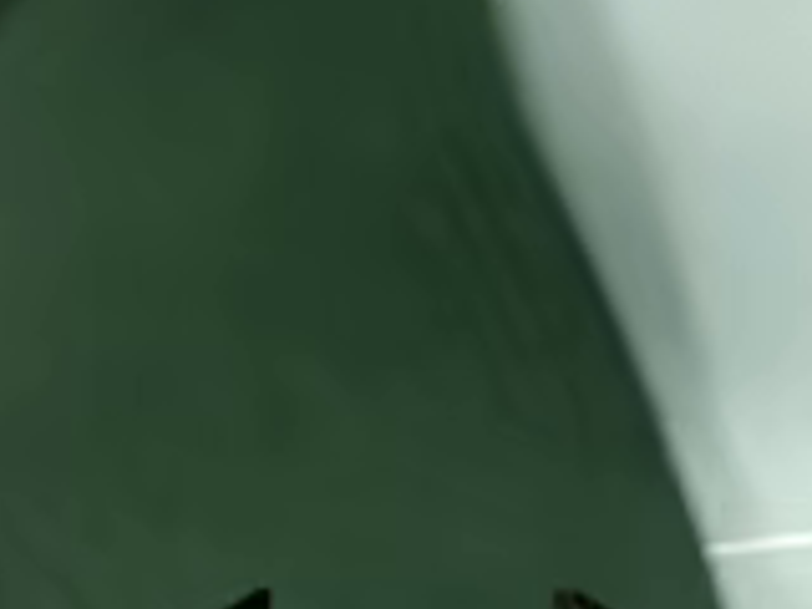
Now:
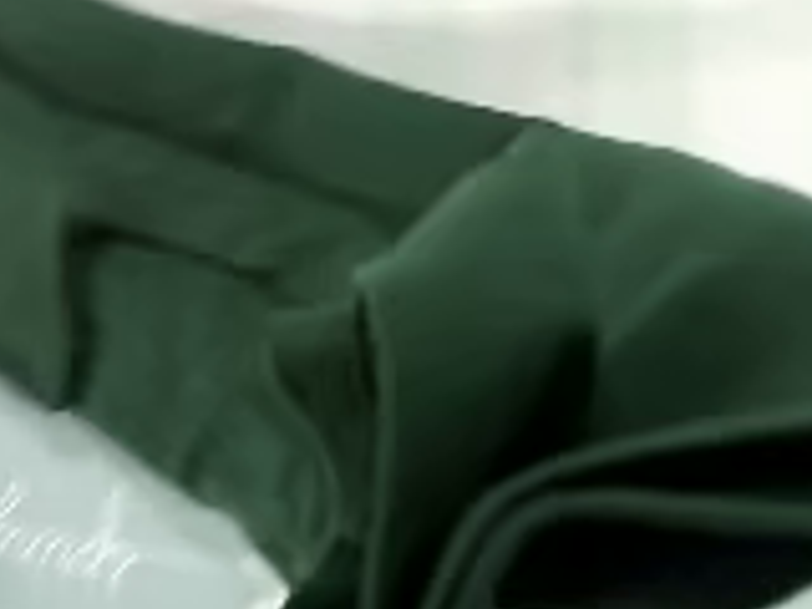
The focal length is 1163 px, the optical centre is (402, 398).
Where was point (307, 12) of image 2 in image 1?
out of view
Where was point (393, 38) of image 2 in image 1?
out of view
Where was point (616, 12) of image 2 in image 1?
out of view
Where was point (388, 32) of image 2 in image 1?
out of view
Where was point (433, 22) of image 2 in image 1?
out of view
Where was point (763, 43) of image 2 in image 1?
out of view
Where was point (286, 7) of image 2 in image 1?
out of view
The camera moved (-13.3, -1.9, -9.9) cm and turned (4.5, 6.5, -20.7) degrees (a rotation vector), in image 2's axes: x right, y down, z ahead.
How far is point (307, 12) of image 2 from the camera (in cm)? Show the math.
In image 1: out of view, so can't triangulate
Depth by eye ~ 40.1 cm
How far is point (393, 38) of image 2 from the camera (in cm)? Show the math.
In image 1: out of view, so can't triangulate
Depth by eye ~ 38.3 cm
